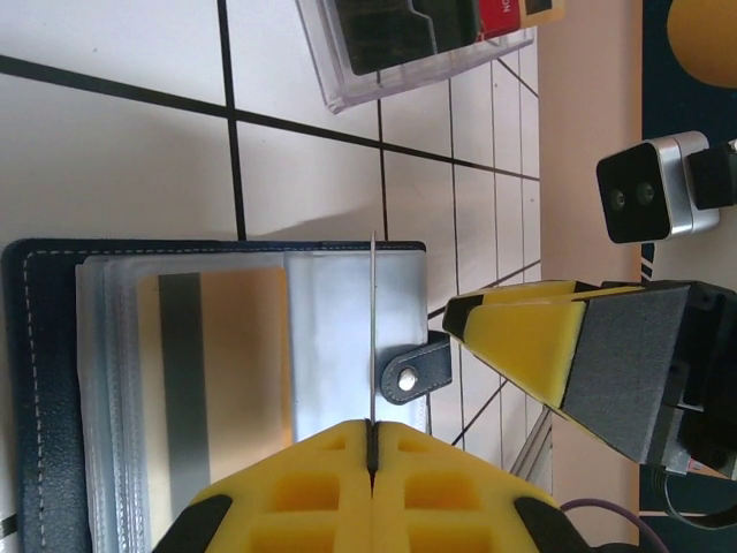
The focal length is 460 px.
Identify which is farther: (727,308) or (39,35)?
(727,308)

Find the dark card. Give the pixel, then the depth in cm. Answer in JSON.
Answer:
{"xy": [184, 380], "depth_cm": 12.2}

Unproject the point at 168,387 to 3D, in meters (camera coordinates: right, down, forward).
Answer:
(-0.052, 0.028, 0.119)

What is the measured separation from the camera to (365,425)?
0.290 ft

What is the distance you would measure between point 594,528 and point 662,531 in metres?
0.09

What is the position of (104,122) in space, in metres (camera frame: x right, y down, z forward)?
(-0.067, -0.040, 0.115)

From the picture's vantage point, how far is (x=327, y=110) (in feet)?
0.64

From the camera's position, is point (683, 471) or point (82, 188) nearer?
point (82, 188)

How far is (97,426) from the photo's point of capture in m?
0.11

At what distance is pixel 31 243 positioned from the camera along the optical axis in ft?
0.33

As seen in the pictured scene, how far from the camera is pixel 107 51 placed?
0.12 m

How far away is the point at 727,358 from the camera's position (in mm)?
155

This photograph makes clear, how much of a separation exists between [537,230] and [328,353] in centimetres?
45.3

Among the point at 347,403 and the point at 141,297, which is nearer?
the point at 141,297

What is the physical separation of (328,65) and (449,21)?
51 mm

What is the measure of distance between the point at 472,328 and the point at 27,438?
13.4 centimetres

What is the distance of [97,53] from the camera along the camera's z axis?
0.373 feet

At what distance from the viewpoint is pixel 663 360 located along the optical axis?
0.478ft

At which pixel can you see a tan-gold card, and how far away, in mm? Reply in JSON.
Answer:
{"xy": [242, 369], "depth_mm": 139}
